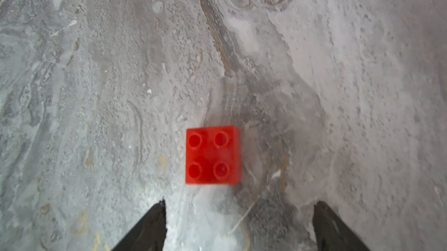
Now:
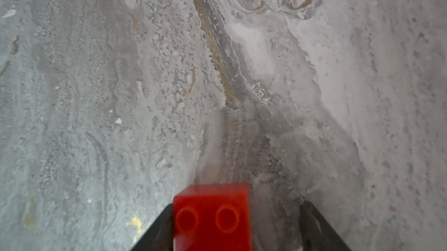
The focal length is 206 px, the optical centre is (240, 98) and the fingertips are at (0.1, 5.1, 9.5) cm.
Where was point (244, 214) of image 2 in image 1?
[232, 136]
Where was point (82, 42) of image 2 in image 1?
[123, 38]
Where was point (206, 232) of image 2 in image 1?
[207, 148]
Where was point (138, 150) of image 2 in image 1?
[163, 110]
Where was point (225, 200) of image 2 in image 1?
[220, 128]
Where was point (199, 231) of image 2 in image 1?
[202, 147]
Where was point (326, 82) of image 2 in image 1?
[296, 54]
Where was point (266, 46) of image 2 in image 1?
[253, 32]
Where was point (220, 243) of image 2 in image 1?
[215, 154]
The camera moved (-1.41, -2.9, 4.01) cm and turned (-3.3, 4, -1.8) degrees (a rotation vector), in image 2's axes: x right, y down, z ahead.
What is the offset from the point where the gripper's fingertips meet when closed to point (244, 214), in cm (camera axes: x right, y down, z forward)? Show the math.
Match in image 1: (232, 136)
Lens distortion: small
Corrected for the turn = (232, 136) rotated by (3.3, -4, 1.8) degrees = (217, 124)
Parallax in y = 124 - 214 = -90 px
Pixels from centre = 124 - 98 = 26 px
Depth = (focal length * move down - pixels from centre * move ahead) / parallax = (206 * (-2.9) - 26 * 4.01) / (-90) = (-597.4 - 104.26) / (-90) = -701.66 / (-90) = 7.8 cm
Right of the camera ~ 0.1 cm
Down from the camera ~ 4.1 cm
Offset = (right, down, depth) - fingertips = (0.1, 4.1, 7.8) - (0.1, 5.1, 9.5) = (0.0, -1.0, -1.7) cm
Would closing now pinch that exact spot? maybe
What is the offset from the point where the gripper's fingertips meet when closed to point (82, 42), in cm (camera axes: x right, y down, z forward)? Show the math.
Match in image 1: (123, 38)
Lens distortion: small, but non-square pixels can throw off triangulation
Estimated depth ~ 12.7 cm
Right of the camera ~ -9.7 cm
Down from the camera ~ -3.2 cm
Offset = (right, down, depth) - fingertips = (-9.7, -3.2, 12.7) - (0.1, 5.1, 9.5) = (-9.8, -8.3, 3.2) cm
Would closing now pinch that exact spot? no
